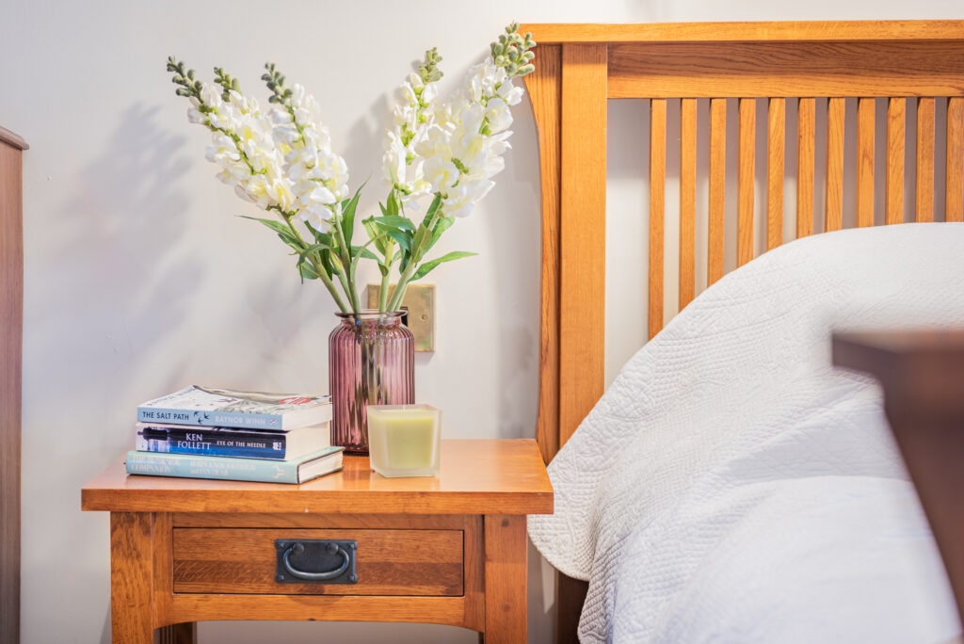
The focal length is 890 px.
the frosted glass candle jar at pixel (404, 440) grasp width: 4 in
width (the pink glass vase at pixel (367, 372)): 4 in
the brass wall plate at pixel (415, 311) depth from viewpoint: 51 in
line length the pink glass vase at pixel (367, 372) to the book with white cover at pixel (235, 408): 7 in
the brass wall plate at pixel (415, 311) → the nightstand tabletop at pixel (355, 489) length: 15 in
the frosted glass candle jar at pixel (404, 440) distance from lens: 40 in
distance from camera to the pink glass vase at pixel (367, 372): 44 in
